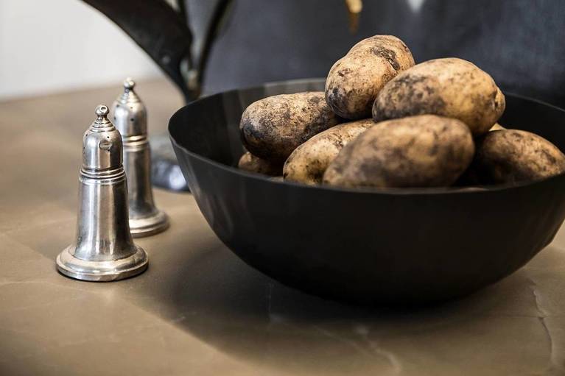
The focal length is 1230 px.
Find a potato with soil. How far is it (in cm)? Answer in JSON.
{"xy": [404, 154], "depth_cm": 73.5}
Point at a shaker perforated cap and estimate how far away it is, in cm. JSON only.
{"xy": [102, 144], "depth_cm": 85.2}
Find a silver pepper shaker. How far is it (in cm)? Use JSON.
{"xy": [102, 211], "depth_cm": 86.3}
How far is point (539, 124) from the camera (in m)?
0.913
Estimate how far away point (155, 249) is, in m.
0.932
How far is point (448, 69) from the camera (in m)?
0.782
